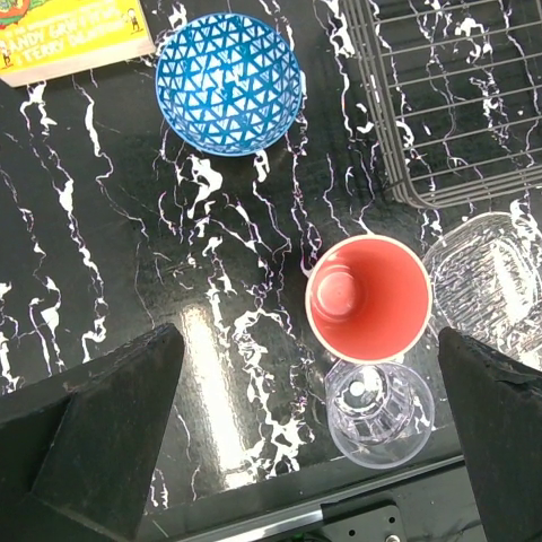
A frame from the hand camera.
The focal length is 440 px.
If you covered the half of the photo that doesn't show the salmon-pink cup, which half would stay visible, left or right? right
With the camera looking straight north, which compass direction, west or east, leads from the salmon-pink cup toward the orange-green book? west
Which of right or left would make the claim 'the orange-green book isn't on the gripper's ___' a lie, judging by the camera view? left
